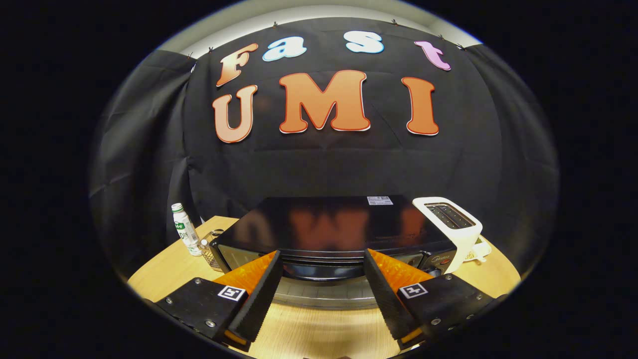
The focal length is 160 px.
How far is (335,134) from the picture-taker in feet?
1.84

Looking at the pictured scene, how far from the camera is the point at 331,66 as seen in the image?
1.565ft

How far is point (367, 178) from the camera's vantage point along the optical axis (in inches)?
23.20

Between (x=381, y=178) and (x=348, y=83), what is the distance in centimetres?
43.2

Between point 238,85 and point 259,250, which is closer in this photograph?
point 259,250

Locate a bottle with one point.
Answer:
(185,229)

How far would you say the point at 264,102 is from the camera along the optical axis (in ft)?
1.82

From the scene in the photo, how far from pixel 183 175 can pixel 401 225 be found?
103.2 centimetres

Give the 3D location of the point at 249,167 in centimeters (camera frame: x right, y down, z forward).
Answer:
(-31.8, -9.1, 65.3)

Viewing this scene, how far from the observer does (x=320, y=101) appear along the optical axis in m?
0.53

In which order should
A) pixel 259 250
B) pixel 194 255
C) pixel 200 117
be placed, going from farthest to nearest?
pixel 200 117 > pixel 194 255 > pixel 259 250

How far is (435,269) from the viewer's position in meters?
0.14

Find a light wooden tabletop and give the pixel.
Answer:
(319, 329)

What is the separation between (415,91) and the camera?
458 millimetres

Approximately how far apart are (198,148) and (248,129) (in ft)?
1.22

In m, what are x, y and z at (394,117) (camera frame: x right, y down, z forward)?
(0.257, -0.287, 0.508)

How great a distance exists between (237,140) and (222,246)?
0.62m

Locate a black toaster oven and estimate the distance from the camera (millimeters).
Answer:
(334,234), 191 millimeters

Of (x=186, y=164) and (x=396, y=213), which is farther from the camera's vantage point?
(x=186, y=164)

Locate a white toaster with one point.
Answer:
(456, 227)

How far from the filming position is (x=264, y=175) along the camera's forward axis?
2.135 feet
